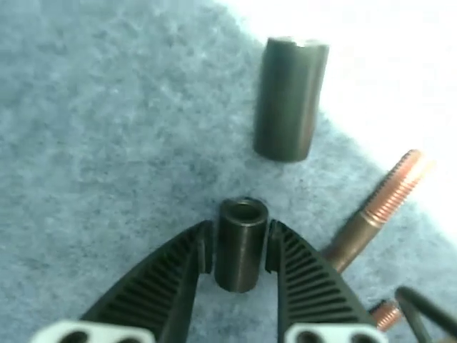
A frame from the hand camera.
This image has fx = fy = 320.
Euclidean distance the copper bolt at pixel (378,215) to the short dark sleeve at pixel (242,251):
0.05 m
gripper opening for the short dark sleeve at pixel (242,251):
0.02 m
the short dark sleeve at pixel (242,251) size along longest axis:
0.04 m
